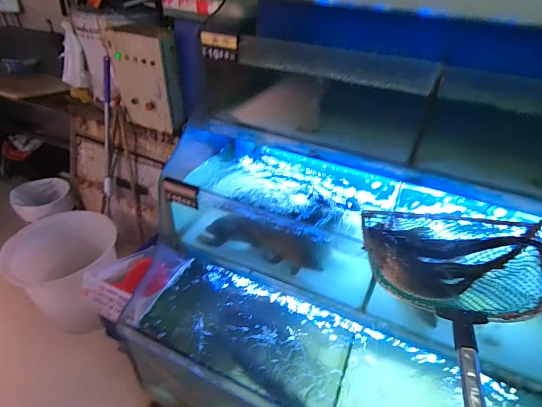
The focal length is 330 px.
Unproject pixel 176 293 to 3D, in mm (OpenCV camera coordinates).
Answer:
(-353, 336, 1225)

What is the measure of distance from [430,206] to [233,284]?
0.778 m

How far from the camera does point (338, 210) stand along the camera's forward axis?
41.49 inches

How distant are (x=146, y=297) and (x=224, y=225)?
37.6 cm

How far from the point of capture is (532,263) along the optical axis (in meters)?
0.568

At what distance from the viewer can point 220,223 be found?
117.6 centimetres

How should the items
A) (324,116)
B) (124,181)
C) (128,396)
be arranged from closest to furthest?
(324,116)
(128,396)
(124,181)

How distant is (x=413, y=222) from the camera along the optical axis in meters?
0.683

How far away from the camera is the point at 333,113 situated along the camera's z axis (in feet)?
3.351

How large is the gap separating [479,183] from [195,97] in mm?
907

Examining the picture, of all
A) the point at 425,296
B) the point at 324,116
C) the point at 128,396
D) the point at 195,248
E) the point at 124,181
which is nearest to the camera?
the point at 425,296

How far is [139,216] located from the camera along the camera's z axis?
1.816 meters

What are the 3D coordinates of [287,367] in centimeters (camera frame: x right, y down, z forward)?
(5.3, 51.7, 103.0)

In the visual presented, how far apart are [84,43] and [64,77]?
0.195m

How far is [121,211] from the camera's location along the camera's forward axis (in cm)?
189.8

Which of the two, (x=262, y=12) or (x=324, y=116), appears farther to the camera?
(x=262, y=12)

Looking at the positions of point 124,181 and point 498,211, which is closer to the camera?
point 498,211

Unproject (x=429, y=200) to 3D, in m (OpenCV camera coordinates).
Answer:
(0.554, -0.010, 1.142)

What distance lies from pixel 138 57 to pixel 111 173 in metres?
0.659

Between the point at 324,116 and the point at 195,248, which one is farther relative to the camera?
the point at 195,248

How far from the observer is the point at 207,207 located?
1.050 m

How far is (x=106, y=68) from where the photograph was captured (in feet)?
5.126

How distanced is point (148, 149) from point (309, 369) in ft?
4.248
